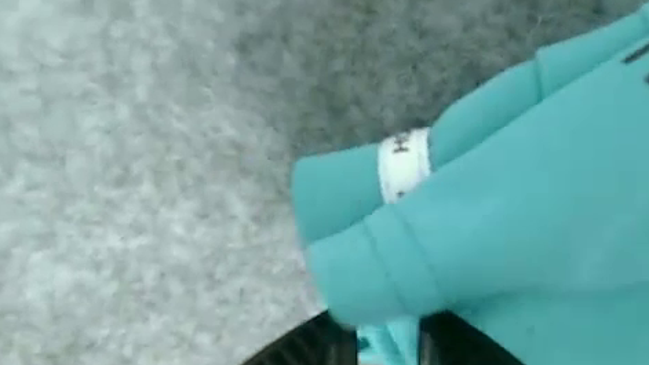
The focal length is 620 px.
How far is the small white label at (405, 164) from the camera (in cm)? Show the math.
Physical span ≈ 1.0 cm
Edges: (377, 166), (428, 164)
Apparent span = √((428 - 377)² + (166 - 164)²) = 51 px
Depth = focal length × physical span / apparent span = 620 × 1.0 / 51 = 12.2 cm
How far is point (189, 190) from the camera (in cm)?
13.6
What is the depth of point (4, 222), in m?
0.138
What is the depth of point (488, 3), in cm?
12.3
